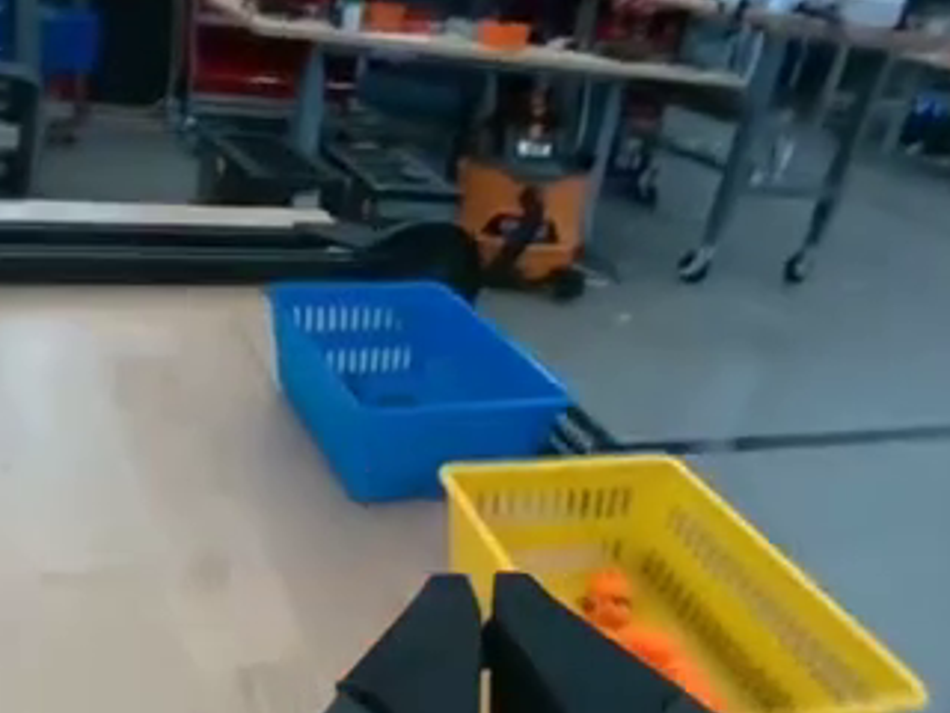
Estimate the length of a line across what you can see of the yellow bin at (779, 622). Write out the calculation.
Actual size ≈ 18.4 cm
Edge pixels: (440, 471), (927, 699)
Apparent size = √((927 − 440)² + (699 − 471)²) = 538 px
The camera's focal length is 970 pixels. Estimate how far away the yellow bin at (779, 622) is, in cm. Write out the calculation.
Distance from the camera = focal length × actual size ÷ apparent size = 970 × 18.4 ÷ 538 = 33.2 cm
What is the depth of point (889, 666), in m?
0.316
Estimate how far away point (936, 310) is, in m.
3.820
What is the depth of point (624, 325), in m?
3.255
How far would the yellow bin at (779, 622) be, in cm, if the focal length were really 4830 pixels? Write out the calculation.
Distance from the camera = focal length × actual size ÷ apparent size = 4830 × 18.4 ÷ 538 = 165.2 cm
